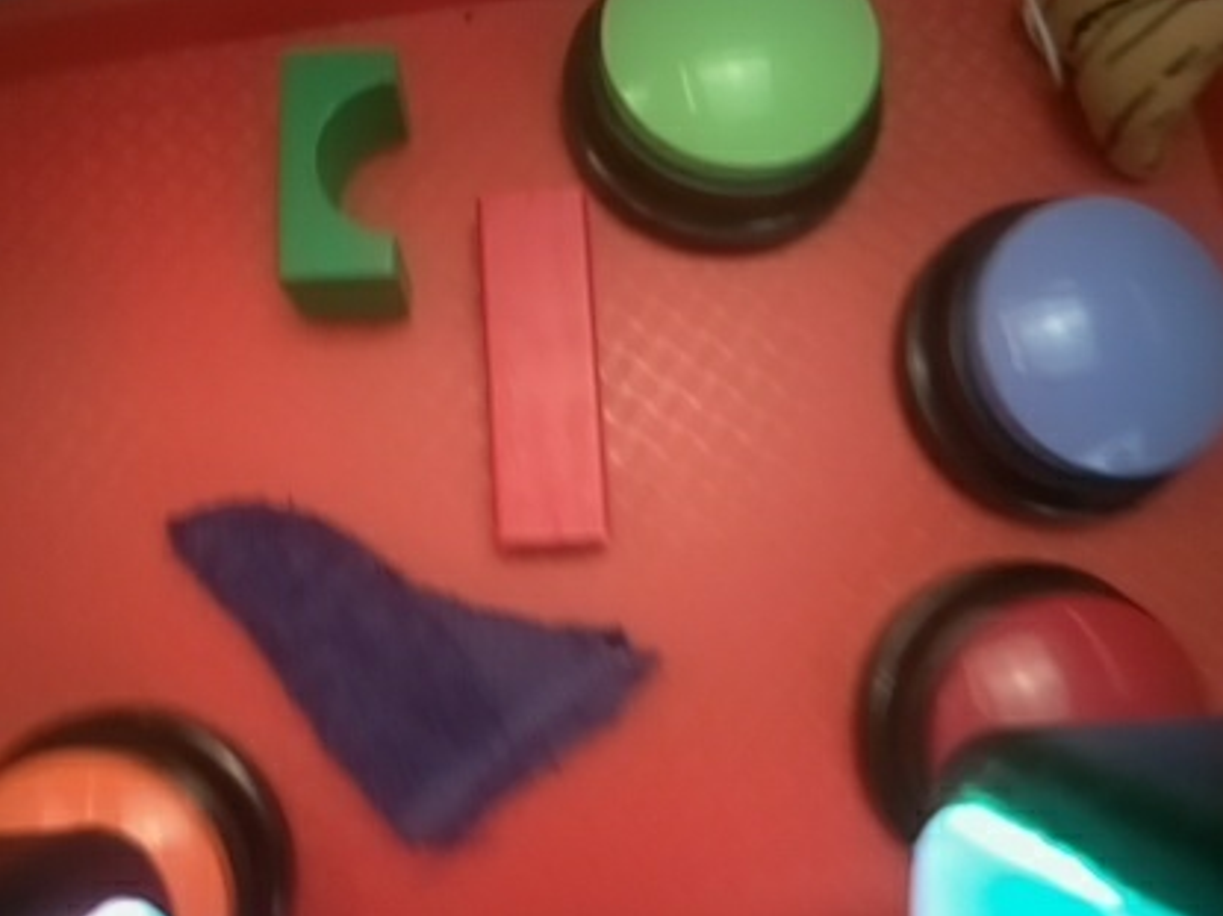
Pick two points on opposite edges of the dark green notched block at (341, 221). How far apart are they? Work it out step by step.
True span ≈ 6.8 cm
Edges: (341, 48), (341, 319)
Span in the image = 319 - 48 = 271 px
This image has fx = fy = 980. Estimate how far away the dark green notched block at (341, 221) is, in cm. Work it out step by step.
Depth = focal length × true span / span in the image = 980 × 6.8 / 271 = 24.6 cm
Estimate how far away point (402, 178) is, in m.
0.266
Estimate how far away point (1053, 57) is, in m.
0.262
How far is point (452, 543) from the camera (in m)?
0.256
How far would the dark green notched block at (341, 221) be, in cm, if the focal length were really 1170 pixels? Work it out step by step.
Depth = focal length × true span / span in the image = 1170 × 6.8 / 271 = 29.4 cm
